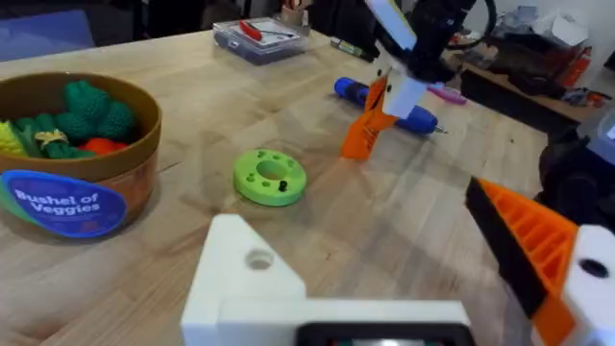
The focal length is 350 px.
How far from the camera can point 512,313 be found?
36.9cm

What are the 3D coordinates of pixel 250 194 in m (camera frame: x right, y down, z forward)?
(-0.062, 0.021, 0.399)

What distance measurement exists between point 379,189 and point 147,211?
29.5cm

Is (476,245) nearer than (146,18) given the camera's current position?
Yes

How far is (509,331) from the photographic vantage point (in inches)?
13.85

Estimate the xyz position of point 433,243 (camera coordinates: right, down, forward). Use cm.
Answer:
(15.7, 8.2, 42.7)

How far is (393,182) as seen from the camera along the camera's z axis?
1.671ft

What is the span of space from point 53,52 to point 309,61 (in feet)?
3.767

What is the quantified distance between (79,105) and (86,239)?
12.0cm

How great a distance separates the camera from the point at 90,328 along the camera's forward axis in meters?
0.255

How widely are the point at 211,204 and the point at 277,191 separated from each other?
7.4 cm

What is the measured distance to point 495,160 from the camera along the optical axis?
0.655 meters

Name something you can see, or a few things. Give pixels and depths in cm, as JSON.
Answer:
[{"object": "white block", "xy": [249, 279], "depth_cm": 9.8}, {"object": "bucket", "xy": [78, 183], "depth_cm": 25.7}]

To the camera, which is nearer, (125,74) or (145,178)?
(145,178)

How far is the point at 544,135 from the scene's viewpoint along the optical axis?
32.58 inches

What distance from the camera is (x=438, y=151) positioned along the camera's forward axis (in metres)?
0.624

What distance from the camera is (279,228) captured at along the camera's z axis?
38.1cm

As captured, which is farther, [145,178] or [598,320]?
[145,178]
